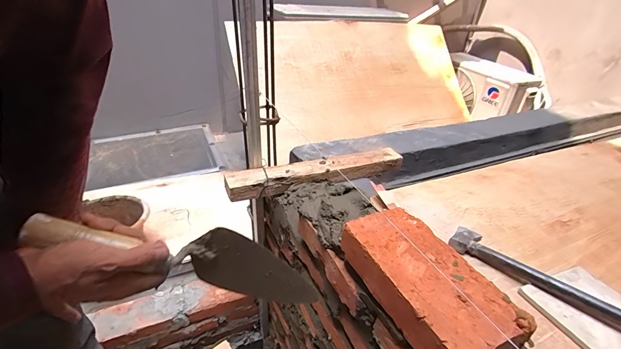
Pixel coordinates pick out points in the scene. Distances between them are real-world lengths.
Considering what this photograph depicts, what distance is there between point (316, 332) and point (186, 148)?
134.8cm

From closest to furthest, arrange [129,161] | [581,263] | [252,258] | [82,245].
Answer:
[82,245]
[252,258]
[581,263]
[129,161]

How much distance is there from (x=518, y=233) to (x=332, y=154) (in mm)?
439

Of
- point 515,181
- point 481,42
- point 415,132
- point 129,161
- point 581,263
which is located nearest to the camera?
point 581,263

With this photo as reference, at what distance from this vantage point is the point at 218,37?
1667mm

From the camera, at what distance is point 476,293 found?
324mm

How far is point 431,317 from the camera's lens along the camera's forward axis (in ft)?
0.983

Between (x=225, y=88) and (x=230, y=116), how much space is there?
16.6cm

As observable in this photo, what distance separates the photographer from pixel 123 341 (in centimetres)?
82.6

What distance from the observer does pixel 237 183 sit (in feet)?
2.076

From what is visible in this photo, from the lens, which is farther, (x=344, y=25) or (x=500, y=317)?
(x=344, y=25)

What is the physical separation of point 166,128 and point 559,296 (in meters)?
1.889

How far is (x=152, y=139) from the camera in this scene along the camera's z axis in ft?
5.616

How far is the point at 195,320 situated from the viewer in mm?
907

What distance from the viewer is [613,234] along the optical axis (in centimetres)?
64.0

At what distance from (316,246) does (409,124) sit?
47.50 inches

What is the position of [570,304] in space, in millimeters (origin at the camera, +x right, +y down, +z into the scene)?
(372, 186, 458)

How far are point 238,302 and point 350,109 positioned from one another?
2.971 feet

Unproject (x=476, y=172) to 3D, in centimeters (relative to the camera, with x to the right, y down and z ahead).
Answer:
(41.6, -0.6, 80.4)

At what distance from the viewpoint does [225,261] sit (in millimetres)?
382

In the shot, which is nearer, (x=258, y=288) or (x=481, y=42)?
(x=258, y=288)

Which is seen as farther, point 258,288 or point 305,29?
point 305,29

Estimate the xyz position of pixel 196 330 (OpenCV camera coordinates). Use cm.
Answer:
(-32.9, 45.2, 92.8)
